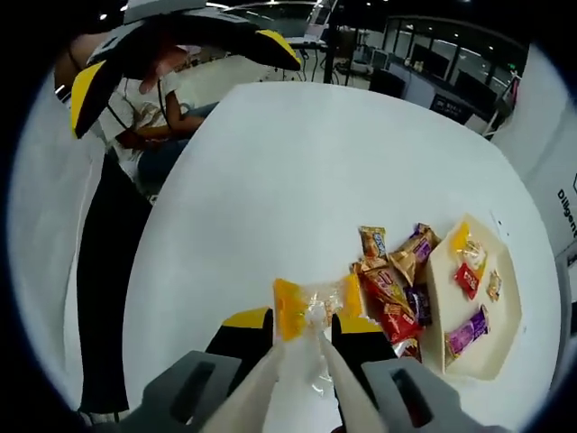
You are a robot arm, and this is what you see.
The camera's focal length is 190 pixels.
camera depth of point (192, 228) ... 18.6 cm
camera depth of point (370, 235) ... 18.3 cm
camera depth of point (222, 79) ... 219.4 cm
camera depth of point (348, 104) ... 37.3 cm
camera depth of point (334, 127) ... 30.3 cm
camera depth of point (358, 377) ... 5.0 cm
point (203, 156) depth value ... 25.1 cm
